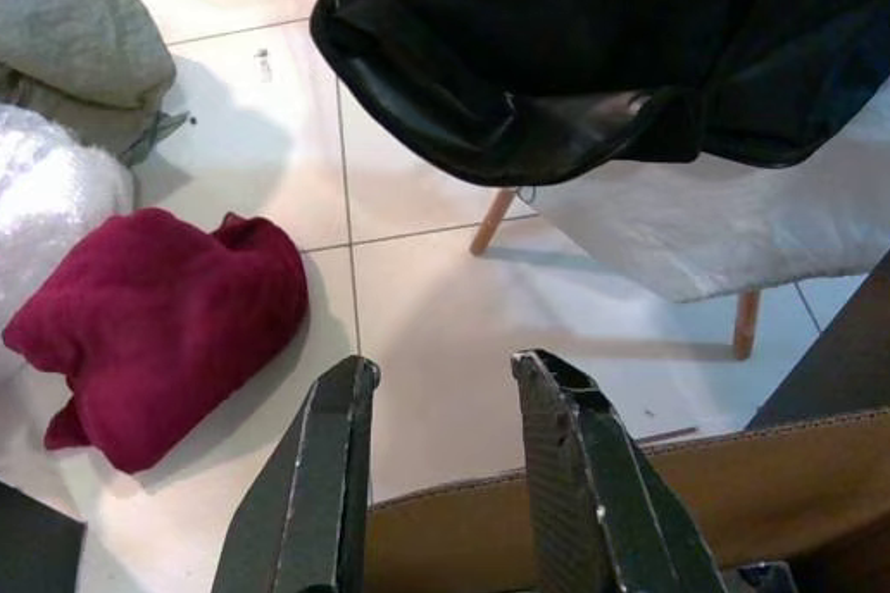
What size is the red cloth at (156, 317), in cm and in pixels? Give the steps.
Physical span ≈ 33.9 cm
Endpoints: (74, 392), (265, 220)
Apparent span = √((265 - 74)² + (392 - 220)²) = 257 px
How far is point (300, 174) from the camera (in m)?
1.100
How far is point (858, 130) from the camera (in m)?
0.506
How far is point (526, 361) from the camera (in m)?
0.115
